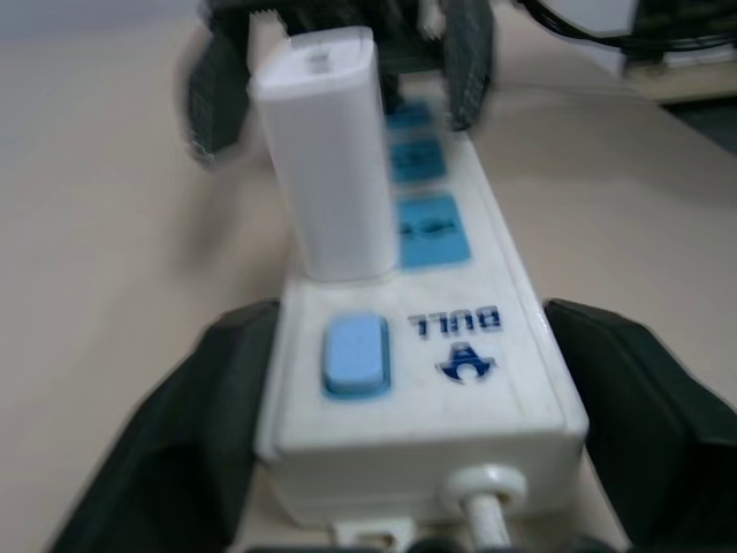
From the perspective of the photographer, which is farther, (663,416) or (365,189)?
(365,189)

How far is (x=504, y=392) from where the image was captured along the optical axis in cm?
8.1

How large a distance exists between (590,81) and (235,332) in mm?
294

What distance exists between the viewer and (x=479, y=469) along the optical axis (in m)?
0.080

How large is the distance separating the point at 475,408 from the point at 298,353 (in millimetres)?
36

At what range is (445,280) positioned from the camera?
10.6 centimetres

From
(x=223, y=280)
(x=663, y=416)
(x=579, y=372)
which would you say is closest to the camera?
(x=663, y=416)

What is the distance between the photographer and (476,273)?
10.7 centimetres

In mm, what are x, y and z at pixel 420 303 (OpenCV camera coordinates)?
(12, 6, 101)

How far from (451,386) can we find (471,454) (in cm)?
1.2

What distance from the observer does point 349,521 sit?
9.4 centimetres

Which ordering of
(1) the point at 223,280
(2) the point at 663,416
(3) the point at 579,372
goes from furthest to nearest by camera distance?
(1) the point at 223,280 → (3) the point at 579,372 → (2) the point at 663,416

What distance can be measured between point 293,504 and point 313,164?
6.7 cm

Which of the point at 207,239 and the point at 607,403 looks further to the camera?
the point at 207,239

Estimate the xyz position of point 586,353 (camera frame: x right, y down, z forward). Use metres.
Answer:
(0.040, 0.014, 0.082)

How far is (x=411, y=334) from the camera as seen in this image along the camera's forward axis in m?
0.095

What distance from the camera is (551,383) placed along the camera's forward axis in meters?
0.080

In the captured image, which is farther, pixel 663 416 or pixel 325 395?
pixel 325 395

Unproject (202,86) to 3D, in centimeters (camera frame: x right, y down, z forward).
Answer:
(-4.6, -5.3, 12.5)

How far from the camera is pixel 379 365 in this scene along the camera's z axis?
0.085m

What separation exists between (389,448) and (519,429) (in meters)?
0.022

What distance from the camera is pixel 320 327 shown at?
9.8 cm

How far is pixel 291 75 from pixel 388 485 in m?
0.080
